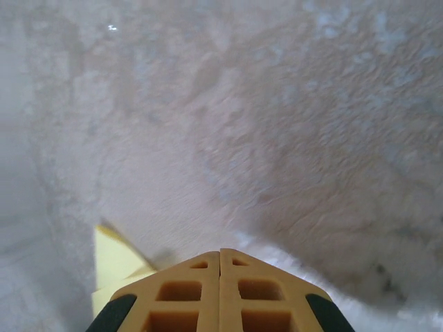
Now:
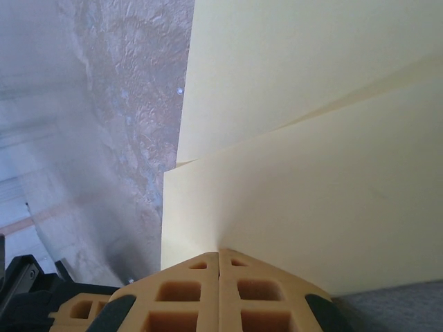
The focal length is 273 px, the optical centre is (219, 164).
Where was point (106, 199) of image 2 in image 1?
[66, 305]
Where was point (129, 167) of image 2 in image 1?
[77, 281]
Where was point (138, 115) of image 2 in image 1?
[78, 254]
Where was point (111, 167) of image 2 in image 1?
[68, 283]
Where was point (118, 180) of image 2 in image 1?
[72, 290]
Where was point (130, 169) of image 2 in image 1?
[77, 282]
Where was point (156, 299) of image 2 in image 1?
on the gripper
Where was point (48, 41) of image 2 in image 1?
[32, 214]
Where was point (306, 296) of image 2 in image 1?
on the gripper
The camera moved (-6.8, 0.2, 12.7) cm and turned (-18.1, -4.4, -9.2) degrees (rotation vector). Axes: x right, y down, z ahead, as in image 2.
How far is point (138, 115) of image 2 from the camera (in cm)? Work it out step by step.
Match in image 1: (78, 254)
Lens distortion: small
With the camera's turn undone = (78, 254) rotated by (18.1, 4.4, 9.2) degrees = (103, 143)
Disparity in x = 103 - 138 = -35 px
Pixels from centre = 103 - 219 = -116 px
Depth = (focal length * move right - pixels from centre * move ahead) / disparity = (273 * (-6.8) - (-116) * 12.7) / (-35) = (-1856.4 - (-1473.2)) / (-35) = -383.2 / (-35) = 10.9 cm
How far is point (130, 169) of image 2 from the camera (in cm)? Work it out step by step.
Match in image 1: (77, 282)
Lens distortion: small
With the camera's turn undone = (77, 282) rotated by (18.1, 4.4, 9.2) degrees = (102, 168)
Disparity in x = 102 - 130 = -28 px
Pixels from centre = 102 - 219 = -117 px
Depth = (focal length * move right - pixels from centre * move ahead) / disparity = (273 * (-6.8) - (-117) * 12.7) / (-28) = (-1856.4 - (-1485.9)) / (-28) = -370.5 / (-28) = 13.2 cm
